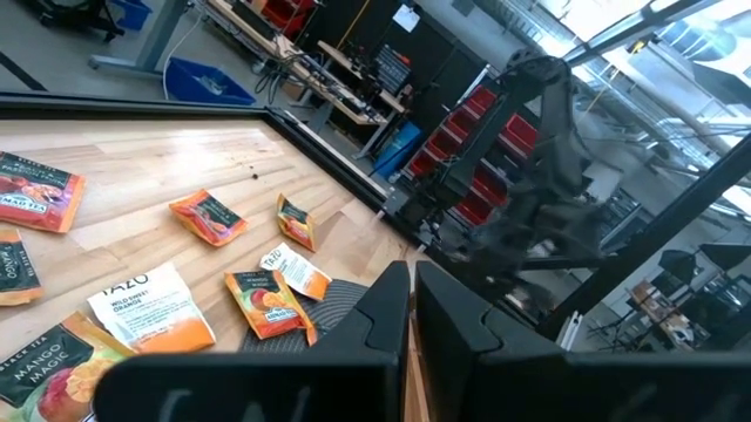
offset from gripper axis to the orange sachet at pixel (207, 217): 19.3 centimetres to the left, then 8.5 centimetres down.
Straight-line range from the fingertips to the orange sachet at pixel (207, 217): 35.1 centimetres.
